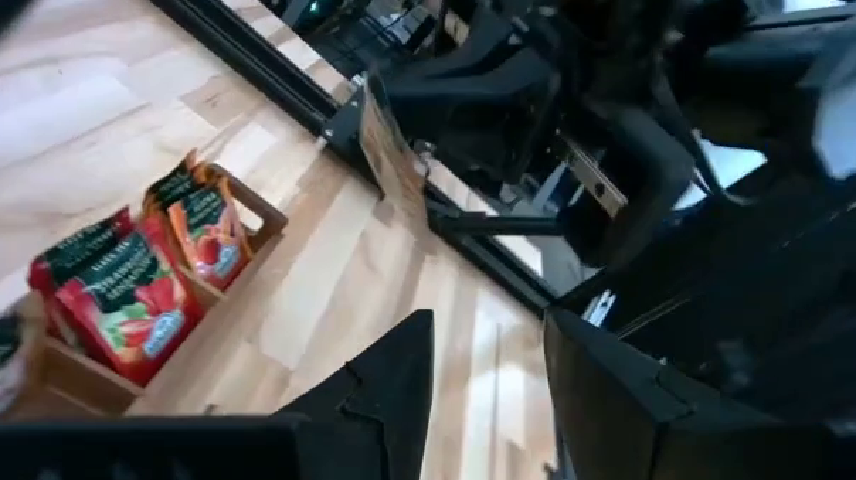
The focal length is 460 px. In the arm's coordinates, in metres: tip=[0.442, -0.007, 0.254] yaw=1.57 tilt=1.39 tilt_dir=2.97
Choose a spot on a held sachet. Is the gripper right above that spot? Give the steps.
Held sachet: pixel (384, 155)
Going straight down, the gripper lands: below the picture
Gap right in the picture ≈ -0.029 m
Gap up in the picture ≈ 0.109 m
Picture right, in the arm's axes = (cos(yaw), sin(yaw)) = (cos(1.57), sin(1.57)) = (0.001, 1.000)
Picture up, in the arm's axes = (-sin(yaw), cos(yaw)) = (-1.000, 0.001)
Move = gap right × picture right + gap up × picture up = -0.029 × (0.001, 1.000) + 0.109 × (-1.000, 0.001) = (-0.109, -0.029) m
New position = tip + move = (0.442, -0.007) + (-0.109, -0.029) = (0.333, -0.036) m
Distance to move = √((-0.109)² + (-0.029)²) = 0.113 m
Lined up (within 0.02 m)? 0.113 ≥ 0.02, so no
